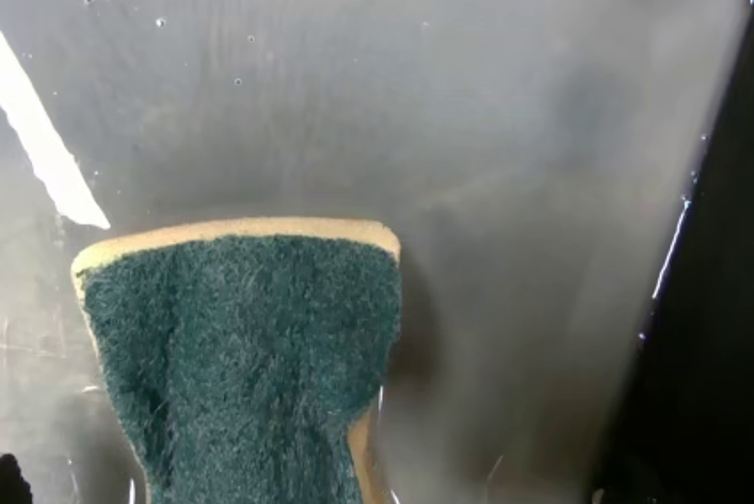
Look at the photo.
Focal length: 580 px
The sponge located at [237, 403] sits 2.0 cm from the gripper's fingertips.
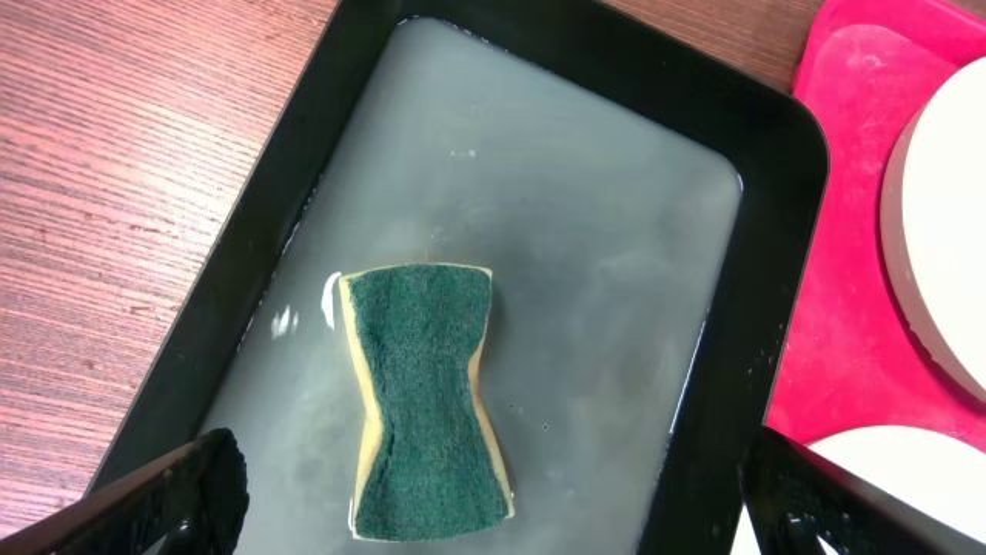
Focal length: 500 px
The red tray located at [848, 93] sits 26.2 cm from the gripper's fingertips.
